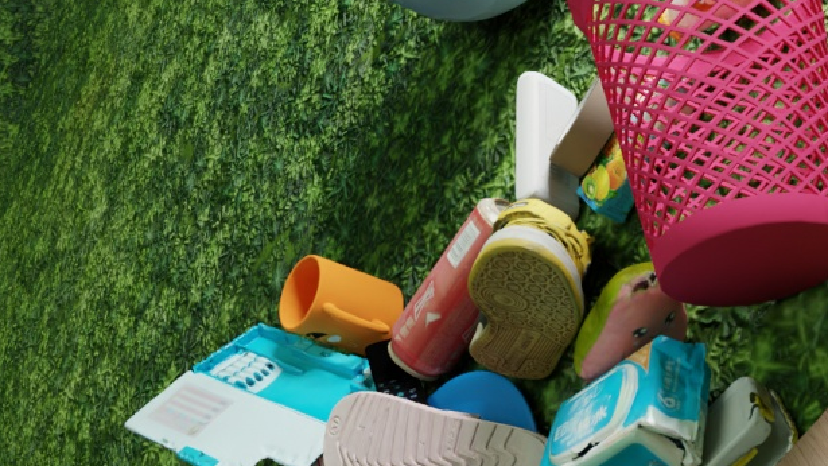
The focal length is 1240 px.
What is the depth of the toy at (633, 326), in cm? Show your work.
Endpoints: (573, 362), (685, 310)
True size ≈ 8.7 cm
Size in the image = √((685 - 573)² + (362 - 310)²) = 123 px
Depth = focal length · true size / size in the image = 1240 · 8.7 / 123 = 87.7 cm
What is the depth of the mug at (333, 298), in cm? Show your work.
Endpoints: (283, 284), (393, 325)
True size ≈ 11.4 cm
Size in the image = √((393 - 283)² + (325 - 284)²) = 117 px
Depth = focal length · true size / size in the image = 1240 · 11.4 / 117 = 120.8 cm
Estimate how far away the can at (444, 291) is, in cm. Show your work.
Endpoints: (507, 202), (400, 368)
True size ≈ 17.4 cm
Size in the image = √((507 - 400)² + (368 - 202)²) = 197 px
Depth = focal length · true size / size in the image = 1240 · 17.4 / 197 = 109.5 cm
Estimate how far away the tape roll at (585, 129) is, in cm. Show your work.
Endpoints: (600, 80), (554, 164)
True size ≈ 7.9 cm
Size in the image = √((600 - 554)² + (164 - 80)²) = 96 px
Depth = focal length · true size / size in the image = 1240 · 7.9 / 96 = 102.0 cm
